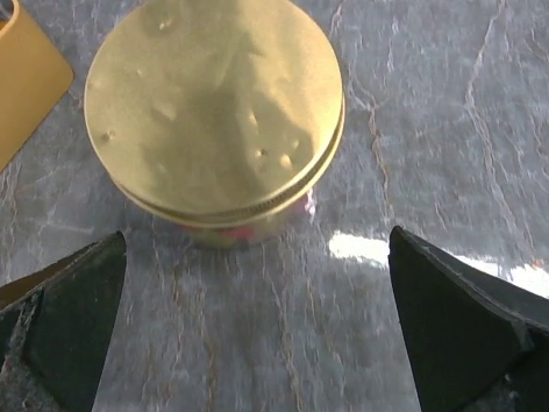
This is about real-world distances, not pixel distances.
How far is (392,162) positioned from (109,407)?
15.4 cm

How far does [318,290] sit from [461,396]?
0.093 m

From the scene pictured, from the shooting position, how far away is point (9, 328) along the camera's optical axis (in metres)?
0.081

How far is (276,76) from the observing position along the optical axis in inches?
5.57

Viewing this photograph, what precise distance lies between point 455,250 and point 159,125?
0.423 feet

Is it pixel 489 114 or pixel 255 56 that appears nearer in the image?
pixel 255 56

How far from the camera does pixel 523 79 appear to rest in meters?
0.210

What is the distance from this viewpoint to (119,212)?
201 millimetres

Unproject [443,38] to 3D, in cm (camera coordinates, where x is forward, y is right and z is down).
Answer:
(21.8, 8.2, -8.1)

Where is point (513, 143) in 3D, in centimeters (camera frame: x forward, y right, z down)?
(20.2, 10.5, -2.8)

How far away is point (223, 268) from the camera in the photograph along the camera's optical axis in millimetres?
192

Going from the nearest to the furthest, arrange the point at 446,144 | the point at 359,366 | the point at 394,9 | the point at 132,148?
the point at 132,148 < the point at 359,366 < the point at 446,144 < the point at 394,9

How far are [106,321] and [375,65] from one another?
0.533 feet

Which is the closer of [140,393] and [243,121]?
[243,121]

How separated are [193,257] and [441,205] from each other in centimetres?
10.8

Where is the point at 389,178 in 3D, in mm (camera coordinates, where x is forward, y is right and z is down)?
(200, 50, -12)

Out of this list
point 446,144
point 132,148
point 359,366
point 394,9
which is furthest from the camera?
point 394,9

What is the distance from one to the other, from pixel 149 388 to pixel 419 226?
128 millimetres

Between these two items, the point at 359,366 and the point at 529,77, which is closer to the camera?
the point at 359,366

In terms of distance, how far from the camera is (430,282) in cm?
11.4

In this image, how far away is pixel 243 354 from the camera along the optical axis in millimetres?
183

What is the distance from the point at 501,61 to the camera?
213mm

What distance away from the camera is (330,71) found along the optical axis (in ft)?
0.465
